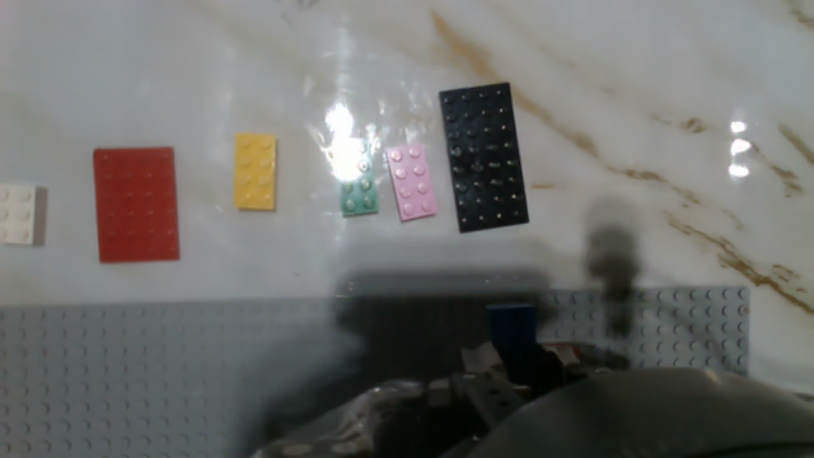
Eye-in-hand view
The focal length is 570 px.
When you look at this picture and think about how far things are from the camera, which would you say is nearer, the small bright blue brick at (510,327) or the white brick at (19,214)? Reply in plain English. Pretty sure it's the small bright blue brick.
How much does the larger red plate measure along its longest side? Reply in plain English. Roughly 4.7 cm at its longest.
Let's figure out how wide the larger red plate is. Reply in plain English. 3.2 cm or so.
How far off is the baseplate at (126,369) from the small bright blue brick at (510,327)? Reply in plain English. 16.4 cm or so.
Roughly how far is the white brick at (19,214) from the larger red plate at (136,204) in the actual scene? Reply in plain English. They're about 4.4 cm apart.
